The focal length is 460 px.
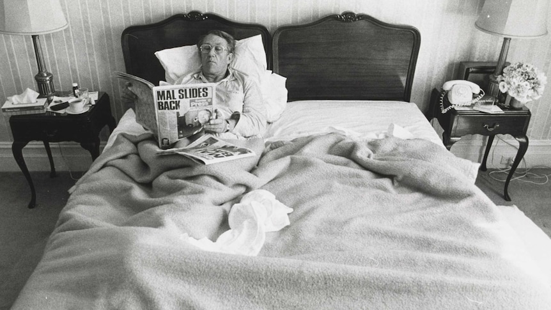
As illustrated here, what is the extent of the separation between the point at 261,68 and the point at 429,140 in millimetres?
935

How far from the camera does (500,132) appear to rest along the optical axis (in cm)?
252

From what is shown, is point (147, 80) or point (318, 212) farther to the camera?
point (147, 80)

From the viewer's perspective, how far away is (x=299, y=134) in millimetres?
2262

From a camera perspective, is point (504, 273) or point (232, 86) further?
point (232, 86)

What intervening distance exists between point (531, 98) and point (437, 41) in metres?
0.60

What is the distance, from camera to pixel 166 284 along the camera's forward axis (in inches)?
45.6

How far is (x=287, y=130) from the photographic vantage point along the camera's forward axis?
233 cm

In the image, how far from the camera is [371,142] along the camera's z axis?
200cm

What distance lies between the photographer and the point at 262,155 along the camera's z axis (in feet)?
6.47

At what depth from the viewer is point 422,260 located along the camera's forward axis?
4.28 ft

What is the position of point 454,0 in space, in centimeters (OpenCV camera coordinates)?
(100, -86, 260)

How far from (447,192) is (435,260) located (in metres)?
0.41

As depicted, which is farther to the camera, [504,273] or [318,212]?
[318,212]

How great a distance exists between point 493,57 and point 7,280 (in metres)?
2.81

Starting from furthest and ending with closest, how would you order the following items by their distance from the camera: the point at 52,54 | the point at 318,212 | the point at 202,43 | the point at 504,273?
the point at 52,54 > the point at 202,43 > the point at 318,212 > the point at 504,273

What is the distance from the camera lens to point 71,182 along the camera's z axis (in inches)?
112

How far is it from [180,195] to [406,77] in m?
1.67

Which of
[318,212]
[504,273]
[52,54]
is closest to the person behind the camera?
[504,273]

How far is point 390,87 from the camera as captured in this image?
2.71 m

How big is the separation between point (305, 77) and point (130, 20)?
103 centimetres

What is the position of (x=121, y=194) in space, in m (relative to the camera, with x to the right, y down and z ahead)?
(-0.55, 0.14, 1.67)

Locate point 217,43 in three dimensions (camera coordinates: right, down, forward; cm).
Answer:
(-28, -54, 223)
